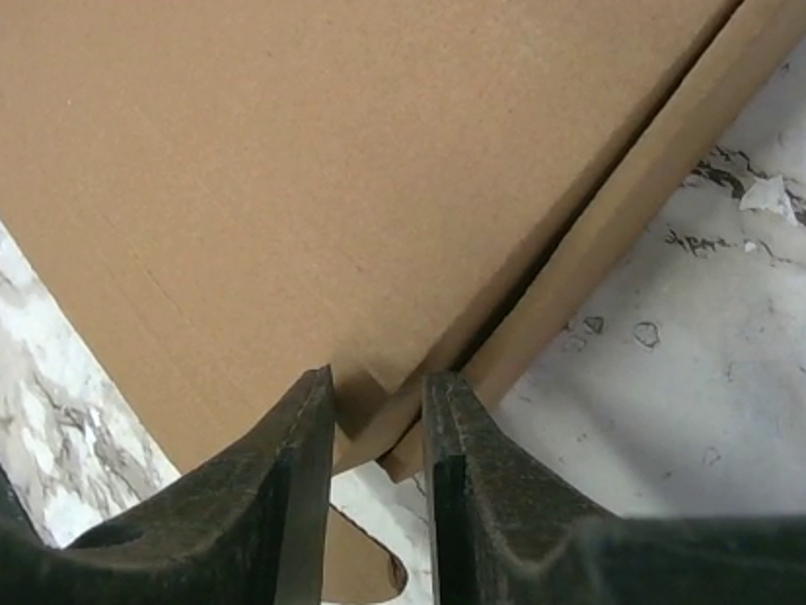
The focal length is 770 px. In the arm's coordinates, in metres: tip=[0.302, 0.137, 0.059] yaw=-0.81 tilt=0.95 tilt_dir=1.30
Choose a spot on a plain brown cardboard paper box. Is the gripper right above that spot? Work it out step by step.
Plain brown cardboard paper box: pixel (339, 92)
Spot straight below the gripper: (379, 383)
Offset right in the picture ≈ -0.011 m
Offset up in the picture ≈ 0.057 m
Picture right, in the arm's axes = (cos(yaw), sin(yaw)) = (cos(-0.81), sin(-0.81)) = (0.689, -0.724)
Picture up, in the arm's axes = (-sin(yaw), cos(yaw)) = (0.724, 0.689)
Move = offset right * picture right + offset up * picture up = -0.011 * (0.689, -0.724) + 0.057 * (0.724, 0.689) = (0.034, 0.047) m
Target = tip + move = (0.302, 0.137) + (0.034, 0.047) = (0.336, 0.184) m
Length of the move = sqrt(0.034^2 + 0.047^2) = 0.058 m
Lined up (within 0.02 m)? 0.058 >= 0.02, so no
